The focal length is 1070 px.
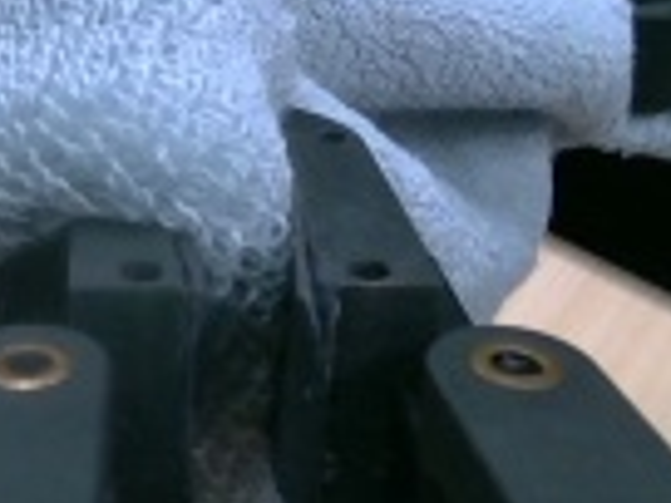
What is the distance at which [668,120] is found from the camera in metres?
0.25

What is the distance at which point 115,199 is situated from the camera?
92 millimetres

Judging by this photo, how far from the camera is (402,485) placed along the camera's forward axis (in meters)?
0.09

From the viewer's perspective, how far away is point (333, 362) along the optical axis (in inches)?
3.31

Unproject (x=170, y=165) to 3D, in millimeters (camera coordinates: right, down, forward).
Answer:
(-14, -7, 92)

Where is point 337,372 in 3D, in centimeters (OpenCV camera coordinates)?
(0.0, 0.9, 8.4)

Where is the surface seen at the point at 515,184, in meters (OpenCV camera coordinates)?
(0.032, -0.013, 0.209)

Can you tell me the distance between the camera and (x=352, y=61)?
0.18 m

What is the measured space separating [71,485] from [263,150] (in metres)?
0.04

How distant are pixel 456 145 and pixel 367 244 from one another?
4.42 inches

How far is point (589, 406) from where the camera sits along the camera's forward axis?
2.90 inches

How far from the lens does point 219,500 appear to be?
0.354ft

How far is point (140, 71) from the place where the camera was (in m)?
0.10

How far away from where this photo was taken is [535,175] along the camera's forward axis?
0.696ft
